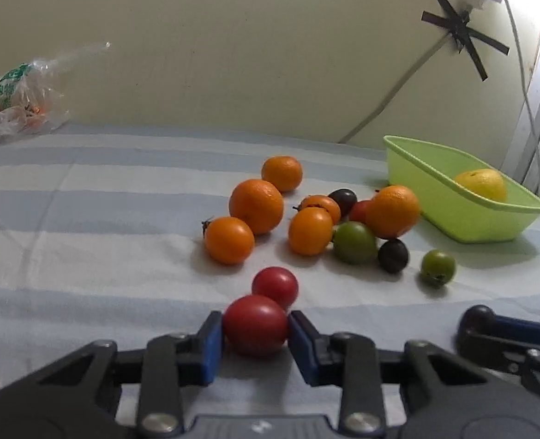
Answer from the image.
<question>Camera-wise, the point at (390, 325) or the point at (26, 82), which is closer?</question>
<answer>the point at (390, 325)</answer>
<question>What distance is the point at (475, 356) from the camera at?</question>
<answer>162 mm</answer>
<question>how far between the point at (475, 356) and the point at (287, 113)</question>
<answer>435 mm</answer>
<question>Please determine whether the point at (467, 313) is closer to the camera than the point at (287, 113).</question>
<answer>yes</answer>
